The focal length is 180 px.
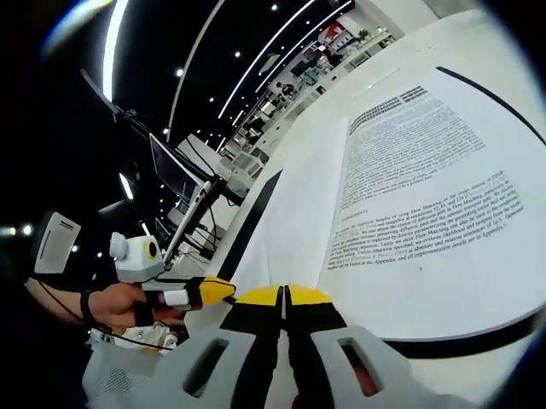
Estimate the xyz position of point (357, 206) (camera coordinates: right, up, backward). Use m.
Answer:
(0.060, 0.002, -0.131)

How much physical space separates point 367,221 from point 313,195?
9.9cm

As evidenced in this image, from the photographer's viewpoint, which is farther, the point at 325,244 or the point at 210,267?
the point at 210,267

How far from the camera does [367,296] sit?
0.259 feet

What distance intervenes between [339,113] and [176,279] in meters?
0.452

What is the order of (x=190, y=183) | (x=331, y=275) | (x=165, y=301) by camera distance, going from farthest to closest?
1. (x=190, y=183)
2. (x=165, y=301)
3. (x=331, y=275)

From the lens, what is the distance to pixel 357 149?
0.182 metres

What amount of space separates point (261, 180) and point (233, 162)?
3054mm

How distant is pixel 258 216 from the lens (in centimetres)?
35.1

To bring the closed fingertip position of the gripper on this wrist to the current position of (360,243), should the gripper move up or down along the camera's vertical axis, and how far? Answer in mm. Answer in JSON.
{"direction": "up", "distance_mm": 39}

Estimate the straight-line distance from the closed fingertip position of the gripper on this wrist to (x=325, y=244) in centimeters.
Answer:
4.7

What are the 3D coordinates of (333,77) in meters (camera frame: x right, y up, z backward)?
(0.641, 1.600, -1.690)

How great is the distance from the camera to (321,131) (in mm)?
376

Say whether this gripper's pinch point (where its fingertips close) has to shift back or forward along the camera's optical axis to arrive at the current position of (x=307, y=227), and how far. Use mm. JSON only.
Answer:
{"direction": "forward", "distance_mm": 49}

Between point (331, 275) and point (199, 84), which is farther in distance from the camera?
point (199, 84)

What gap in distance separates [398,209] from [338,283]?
0.197 ft

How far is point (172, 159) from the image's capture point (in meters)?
0.435

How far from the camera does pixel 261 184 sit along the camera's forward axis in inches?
21.19

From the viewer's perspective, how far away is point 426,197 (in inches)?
3.16

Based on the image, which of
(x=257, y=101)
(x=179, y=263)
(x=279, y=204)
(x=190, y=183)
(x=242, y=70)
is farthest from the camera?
(x=257, y=101)

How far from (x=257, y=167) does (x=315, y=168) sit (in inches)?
121.71

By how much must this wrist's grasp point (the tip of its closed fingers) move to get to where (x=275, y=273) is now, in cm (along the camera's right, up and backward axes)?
(-0.9, -0.2, -4.4)

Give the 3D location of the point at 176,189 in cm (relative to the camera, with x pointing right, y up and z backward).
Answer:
(-42.6, 7.9, -64.8)

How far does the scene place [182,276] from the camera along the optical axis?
9.53 inches

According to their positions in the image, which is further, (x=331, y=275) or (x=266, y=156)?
(x=266, y=156)

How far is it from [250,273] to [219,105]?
559.2cm

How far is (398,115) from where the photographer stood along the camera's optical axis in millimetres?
147
